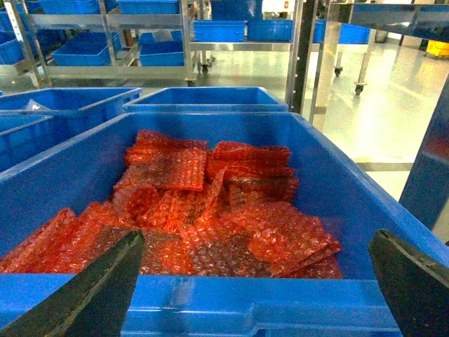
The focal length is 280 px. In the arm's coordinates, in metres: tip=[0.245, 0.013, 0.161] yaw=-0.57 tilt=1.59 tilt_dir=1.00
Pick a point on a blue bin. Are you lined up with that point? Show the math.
Blue bin: pixel (231, 302)
Going straight down, the gripper lands at: (249, 315)
Error right in the image ≈ -0.008 m
Error up in the image ≈ 0.005 m
Image right, in the arm's axes = (cos(yaw), sin(yaw)) = (cos(-0.57), sin(-0.57)) = (0.842, -0.540)
Image up, in the arm's axes = (-sin(yaw), cos(yaw)) = (0.540, 0.842)
Move = error right · image right + error up · image up = -0.008 · (0.842, -0.540) + 0.005 · (0.540, 0.842) = (-0.004, 0.009) m
New position = tip + move = (0.245, 0.013) + (-0.004, 0.009) = (0.241, 0.022) m
Distance to move = √((-0.004)² + 0.009²) = 0.010 m
Lined up (within 0.02 m)? 0.010 < 0.02, so yes
